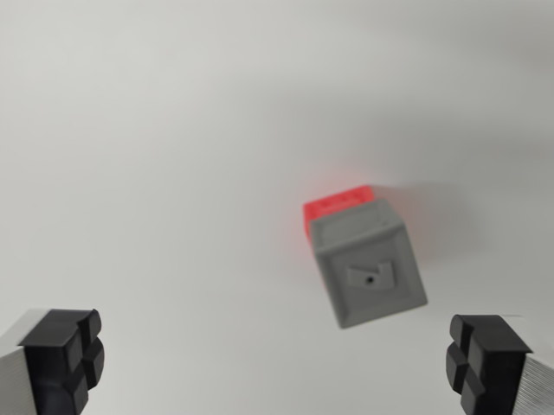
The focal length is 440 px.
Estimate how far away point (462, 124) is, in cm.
33.0
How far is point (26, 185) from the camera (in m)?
0.351
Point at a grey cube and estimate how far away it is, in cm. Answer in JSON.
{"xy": [360, 242], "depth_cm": 24.8}
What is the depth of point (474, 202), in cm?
34.9
